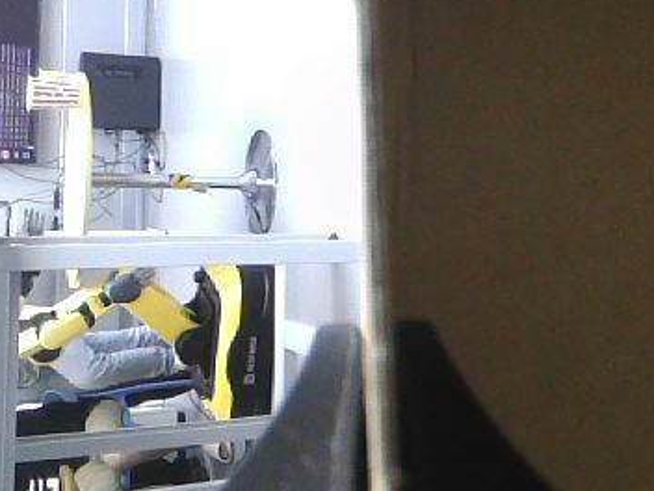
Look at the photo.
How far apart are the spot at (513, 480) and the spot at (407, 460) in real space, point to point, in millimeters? Measured point to point, the spot at (513, 480) and the spot at (407, 460) are 11 mm apart.
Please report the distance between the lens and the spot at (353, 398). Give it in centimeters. The distance from the camera to the spot at (353, 398) is 9.8 cm.
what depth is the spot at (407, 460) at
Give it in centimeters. Relative to the camera, the spot at (407, 460) sits at a depth of 8.8 cm.
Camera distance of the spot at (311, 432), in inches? The spot at (311, 432) lies at roughly 3.6 in from the camera.
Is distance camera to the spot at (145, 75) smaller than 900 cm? Yes.
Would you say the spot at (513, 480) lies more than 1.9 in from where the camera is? Yes.
